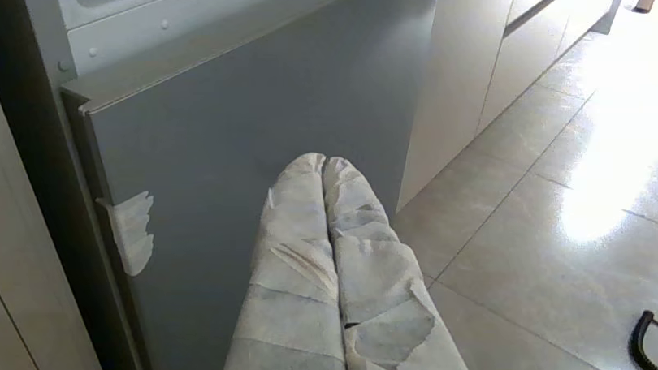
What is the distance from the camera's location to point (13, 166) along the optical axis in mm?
466

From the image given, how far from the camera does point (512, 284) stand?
1390mm

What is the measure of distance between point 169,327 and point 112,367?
0.531ft

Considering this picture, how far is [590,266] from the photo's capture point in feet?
4.776

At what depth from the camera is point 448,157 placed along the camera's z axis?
164.0 cm

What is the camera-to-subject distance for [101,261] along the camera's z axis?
53.3cm

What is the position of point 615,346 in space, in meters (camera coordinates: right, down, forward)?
(0.653, 0.372, 1.263)

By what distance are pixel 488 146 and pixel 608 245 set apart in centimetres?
50.7

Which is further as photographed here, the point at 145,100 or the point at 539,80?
the point at 539,80

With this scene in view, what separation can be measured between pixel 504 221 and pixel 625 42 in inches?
57.00

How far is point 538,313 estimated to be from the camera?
4.334 ft

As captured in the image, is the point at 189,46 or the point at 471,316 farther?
the point at 471,316

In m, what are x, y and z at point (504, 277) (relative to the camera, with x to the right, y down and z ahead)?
(0.449, 0.242, 1.408)

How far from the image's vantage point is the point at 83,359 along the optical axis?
65.9cm

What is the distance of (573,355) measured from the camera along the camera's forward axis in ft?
4.058

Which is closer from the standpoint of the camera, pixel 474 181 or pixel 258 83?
pixel 258 83

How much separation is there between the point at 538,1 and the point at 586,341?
1.004 m

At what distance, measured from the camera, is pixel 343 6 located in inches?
25.50

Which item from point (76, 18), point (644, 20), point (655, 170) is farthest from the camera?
point (644, 20)

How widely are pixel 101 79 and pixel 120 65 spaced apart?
2.9 cm

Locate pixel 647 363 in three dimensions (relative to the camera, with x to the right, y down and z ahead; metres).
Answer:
(0.698, 0.396, 1.216)

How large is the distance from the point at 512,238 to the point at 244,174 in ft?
3.633

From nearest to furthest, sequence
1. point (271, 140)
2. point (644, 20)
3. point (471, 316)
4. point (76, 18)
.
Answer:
point (76, 18), point (271, 140), point (471, 316), point (644, 20)
